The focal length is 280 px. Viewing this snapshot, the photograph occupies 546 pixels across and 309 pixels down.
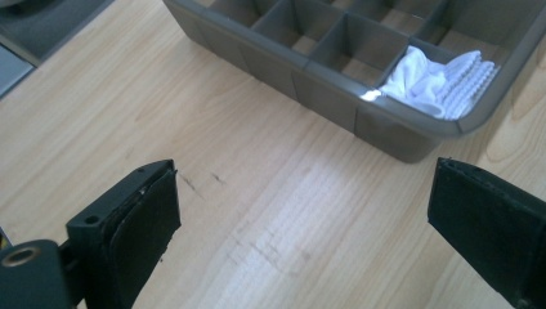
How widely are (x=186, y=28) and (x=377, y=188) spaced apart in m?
0.24

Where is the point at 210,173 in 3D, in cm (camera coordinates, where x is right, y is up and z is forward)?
(-5.5, -1.7, 25.0)

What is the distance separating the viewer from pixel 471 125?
145 mm

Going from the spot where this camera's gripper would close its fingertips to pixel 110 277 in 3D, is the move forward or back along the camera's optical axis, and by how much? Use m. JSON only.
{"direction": "back", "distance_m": 0.053}

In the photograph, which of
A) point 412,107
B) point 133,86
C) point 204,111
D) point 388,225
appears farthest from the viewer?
point 133,86

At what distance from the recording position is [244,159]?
0.817 ft

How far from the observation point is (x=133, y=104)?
11.75 inches

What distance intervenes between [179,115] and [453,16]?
272 mm

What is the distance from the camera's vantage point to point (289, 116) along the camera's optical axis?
0.26 meters

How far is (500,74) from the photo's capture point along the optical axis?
0.503 feet

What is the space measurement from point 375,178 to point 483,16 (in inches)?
6.53

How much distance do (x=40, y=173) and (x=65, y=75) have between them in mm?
128

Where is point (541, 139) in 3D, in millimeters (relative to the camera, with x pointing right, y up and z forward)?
(203, 11, 208)

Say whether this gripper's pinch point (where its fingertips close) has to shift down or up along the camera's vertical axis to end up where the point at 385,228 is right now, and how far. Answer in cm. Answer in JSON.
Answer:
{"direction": "down", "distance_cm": 4.9}

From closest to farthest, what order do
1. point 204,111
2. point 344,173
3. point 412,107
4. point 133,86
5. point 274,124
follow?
point 412,107 < point 344,173 < point 274,124 < point 204,111 < point 133,86

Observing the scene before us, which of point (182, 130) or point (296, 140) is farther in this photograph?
point (182, 130)

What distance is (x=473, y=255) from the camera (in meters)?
0.08

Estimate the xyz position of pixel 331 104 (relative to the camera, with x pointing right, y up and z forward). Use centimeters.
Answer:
(4.6, 3.8, 21.5)

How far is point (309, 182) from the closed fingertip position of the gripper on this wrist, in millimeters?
121

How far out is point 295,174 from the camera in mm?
235

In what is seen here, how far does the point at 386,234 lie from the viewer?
0.669ft

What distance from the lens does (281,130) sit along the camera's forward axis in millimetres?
253

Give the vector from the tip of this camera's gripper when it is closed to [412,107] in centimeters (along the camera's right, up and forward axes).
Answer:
(6.8, 3.3, 4.3)

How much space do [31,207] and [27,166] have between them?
0.166ft

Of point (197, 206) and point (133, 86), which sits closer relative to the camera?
point (197, 206)

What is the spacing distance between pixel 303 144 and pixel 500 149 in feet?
0.49

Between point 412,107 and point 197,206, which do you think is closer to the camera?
point 412,107
